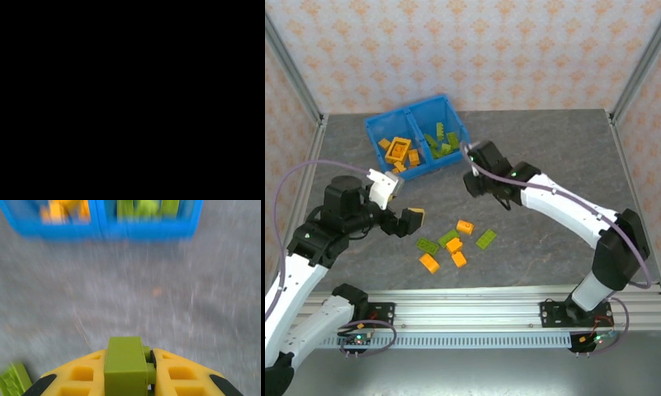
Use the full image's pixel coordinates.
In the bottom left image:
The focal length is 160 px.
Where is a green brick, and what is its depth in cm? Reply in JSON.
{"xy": [125, 363], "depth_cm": 6.9}
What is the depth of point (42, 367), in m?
0.260
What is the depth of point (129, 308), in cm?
27.6
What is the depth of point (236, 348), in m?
0.249
